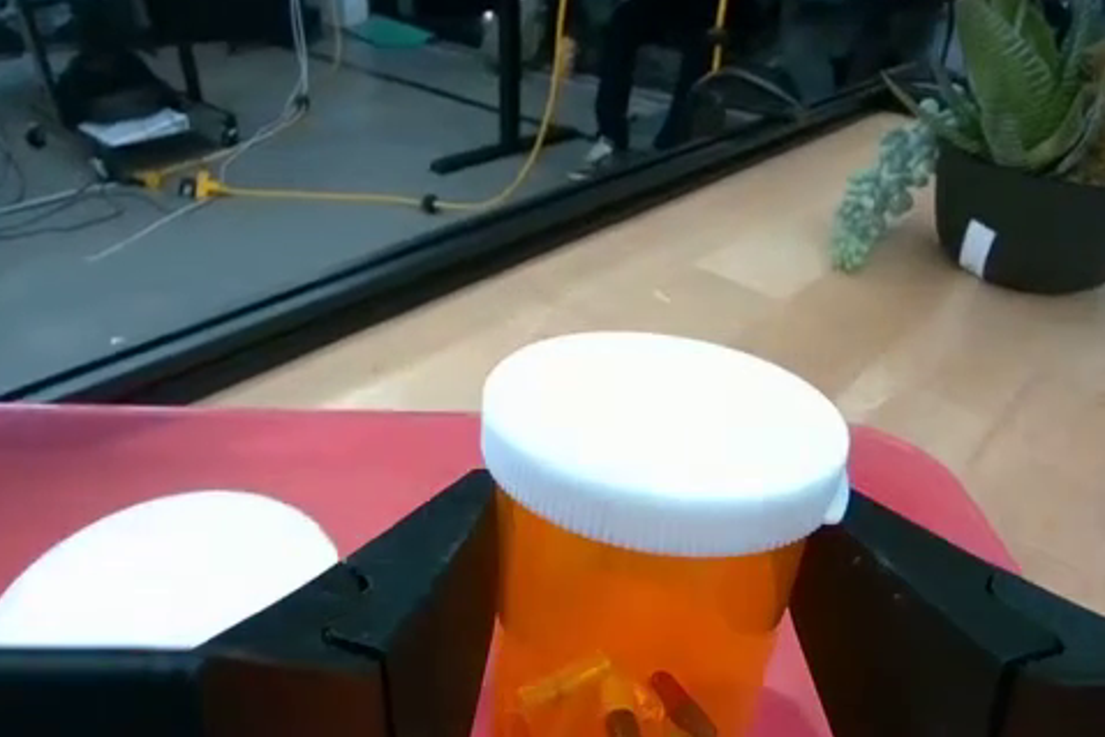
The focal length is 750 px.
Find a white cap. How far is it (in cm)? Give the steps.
Pixel: (662, 433)
Edges: (480, 434), (845, 455)
Span in pixels = √((845 - 480)² + (455 - 434)²) = 366 px
True span ≈ 4.2 cm
Depth = focal length × true span / span in pixels = 750 × 4.2 / 366 = 8.6 cm
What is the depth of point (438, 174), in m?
2.638
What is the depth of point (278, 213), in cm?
228.5
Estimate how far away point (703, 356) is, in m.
0.106
